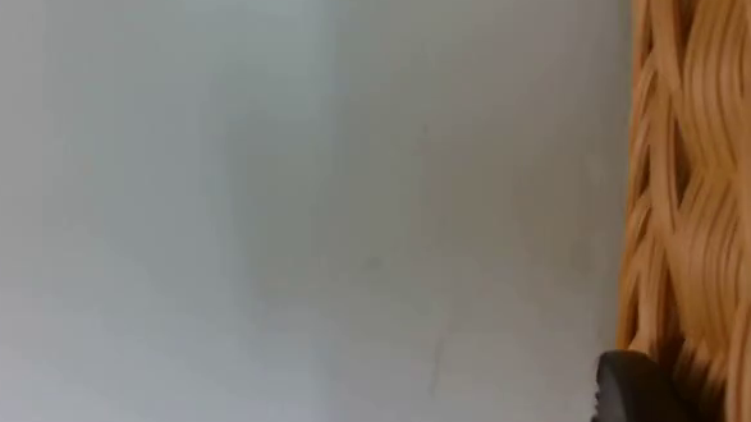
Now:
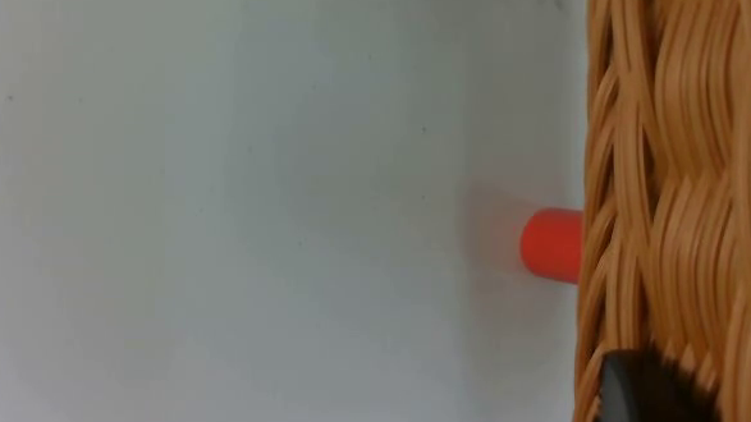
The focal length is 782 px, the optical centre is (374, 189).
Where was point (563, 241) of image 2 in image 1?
out of view
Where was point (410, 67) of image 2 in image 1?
out of view
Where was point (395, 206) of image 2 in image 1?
out of view
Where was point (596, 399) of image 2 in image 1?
on the gripper
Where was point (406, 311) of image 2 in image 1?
out of view
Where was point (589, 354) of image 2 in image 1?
on the gripper
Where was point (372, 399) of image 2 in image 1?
out of view
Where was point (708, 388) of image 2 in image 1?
on the gripper
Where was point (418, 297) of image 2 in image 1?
out of view
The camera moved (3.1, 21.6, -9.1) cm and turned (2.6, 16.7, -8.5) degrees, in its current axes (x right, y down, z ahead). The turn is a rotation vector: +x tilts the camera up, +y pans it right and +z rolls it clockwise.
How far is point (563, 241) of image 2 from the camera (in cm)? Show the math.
Match in image 1: out of view, so can't triangulate
Estimated depth ≈ 30.1 cm
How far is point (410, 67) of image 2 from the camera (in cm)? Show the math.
Match in image 1: out of view, so can't triangulate
Estimated depth ≈ 29.5 cm
